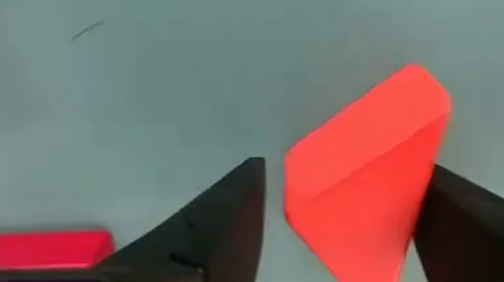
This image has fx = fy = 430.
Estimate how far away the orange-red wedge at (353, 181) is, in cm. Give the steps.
Physical size ≈ 2.9 cm
Edge pixels: (285, 161), (421, 202)
Apparent size = sqrt((421 - 285)^2 + (202 - 161)^2) = 142 px
Distance = focal length * physical size / apparent size = 430 * 2.9 / 142 = 8.8 cm
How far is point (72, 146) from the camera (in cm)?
12.2
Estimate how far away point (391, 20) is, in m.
0.112
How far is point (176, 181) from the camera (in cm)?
12.8
